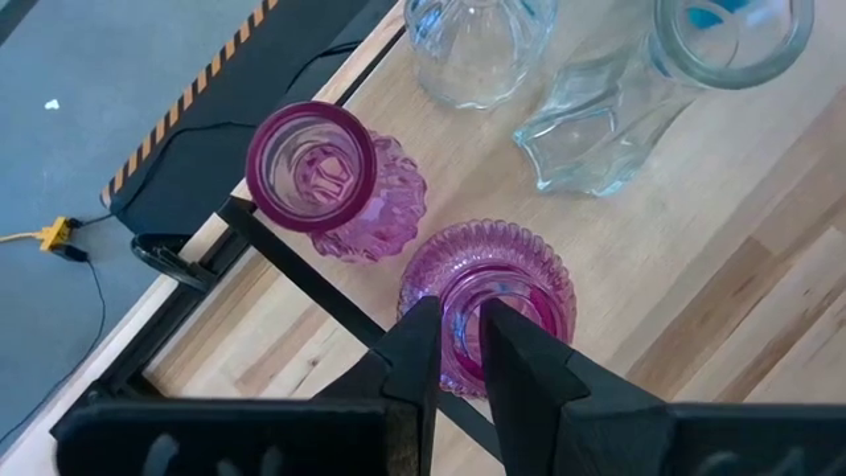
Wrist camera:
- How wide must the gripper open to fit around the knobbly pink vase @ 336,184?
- 3.3 cm
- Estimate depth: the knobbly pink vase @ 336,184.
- 12.0 cm
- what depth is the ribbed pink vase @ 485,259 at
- 11.7 cm
